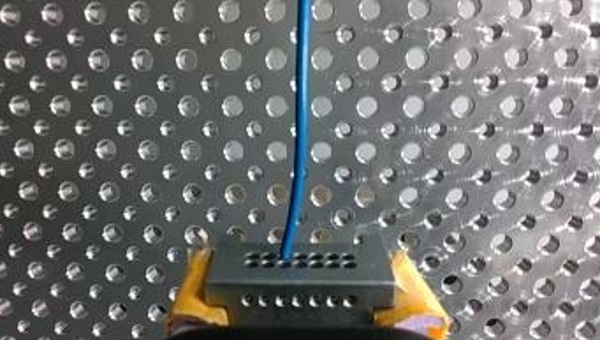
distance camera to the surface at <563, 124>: 9.0 inches
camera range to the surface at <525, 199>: 9.2 inches
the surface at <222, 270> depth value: 4.6 inches
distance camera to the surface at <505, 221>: 9.3 inches
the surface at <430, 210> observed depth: 9.4 inches
